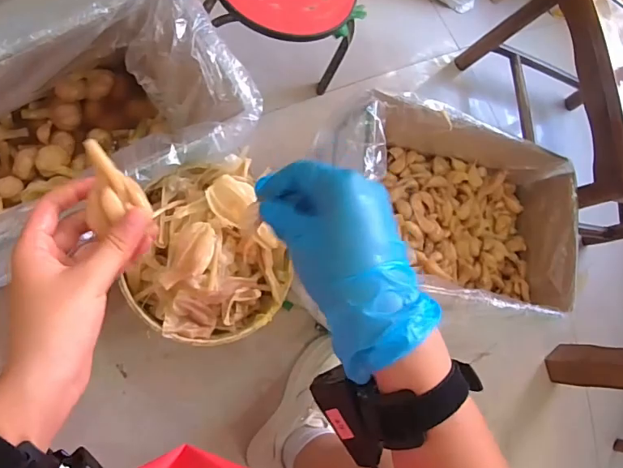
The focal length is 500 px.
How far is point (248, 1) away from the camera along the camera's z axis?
64.9 cm

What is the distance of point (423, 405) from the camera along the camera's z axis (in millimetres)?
265

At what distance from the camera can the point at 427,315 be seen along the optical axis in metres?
0.28

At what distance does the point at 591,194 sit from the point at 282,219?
588mm

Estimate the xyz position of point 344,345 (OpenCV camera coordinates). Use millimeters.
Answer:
(20, 62, 279)

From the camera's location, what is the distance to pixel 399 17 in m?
0.99

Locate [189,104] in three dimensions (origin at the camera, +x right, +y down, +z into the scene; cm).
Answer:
(-14.6, -16.0, 58.2)

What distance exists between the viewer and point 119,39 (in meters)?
0.57

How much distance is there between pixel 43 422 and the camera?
230 millimetres

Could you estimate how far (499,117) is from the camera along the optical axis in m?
1.00

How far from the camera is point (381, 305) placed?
0.27 metres

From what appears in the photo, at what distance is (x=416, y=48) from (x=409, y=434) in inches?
36.06

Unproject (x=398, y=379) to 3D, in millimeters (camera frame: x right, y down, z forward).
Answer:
(51, 80, 269)

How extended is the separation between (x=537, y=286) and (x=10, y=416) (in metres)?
0.73

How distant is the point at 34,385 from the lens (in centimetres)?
22.7
